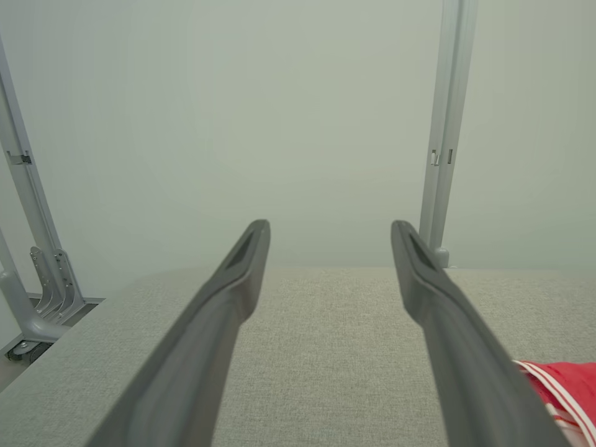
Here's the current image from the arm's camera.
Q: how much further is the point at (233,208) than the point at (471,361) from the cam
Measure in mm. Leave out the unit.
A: 718
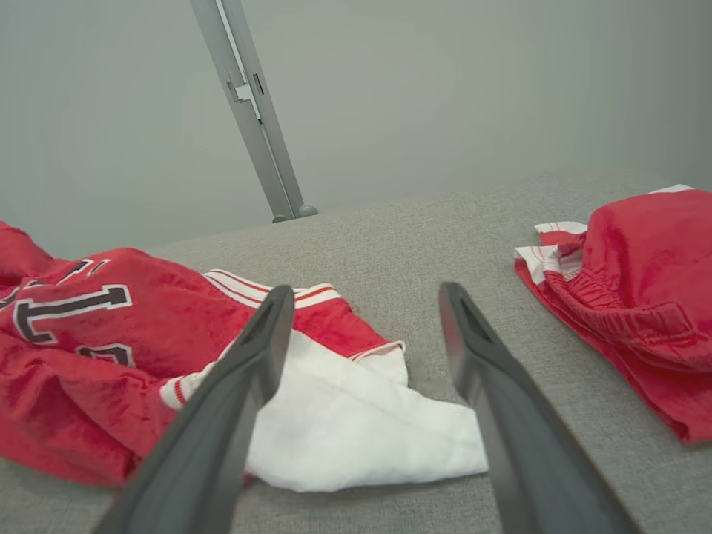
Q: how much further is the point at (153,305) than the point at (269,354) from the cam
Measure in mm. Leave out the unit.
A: 103
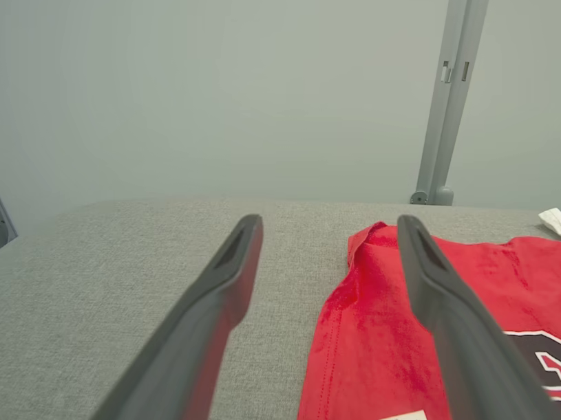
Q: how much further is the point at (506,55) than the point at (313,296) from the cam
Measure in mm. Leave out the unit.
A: 292
